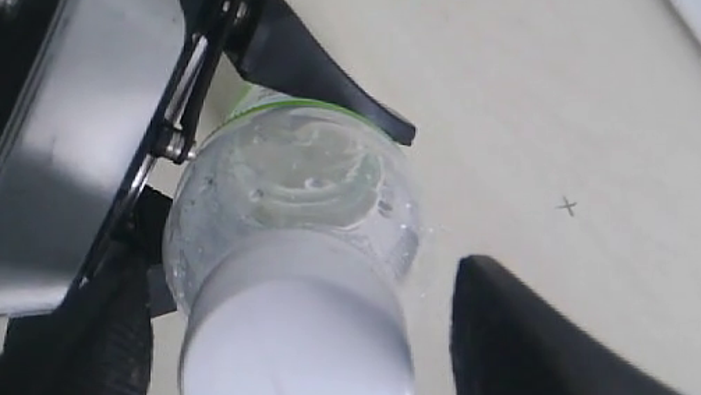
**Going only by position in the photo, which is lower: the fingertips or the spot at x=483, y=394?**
the spot at x=483, y=394

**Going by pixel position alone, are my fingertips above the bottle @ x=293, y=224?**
no

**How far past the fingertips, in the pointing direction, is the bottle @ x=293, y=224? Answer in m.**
approximately 0.019 m

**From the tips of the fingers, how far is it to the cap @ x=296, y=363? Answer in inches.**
approximately 0.5 in

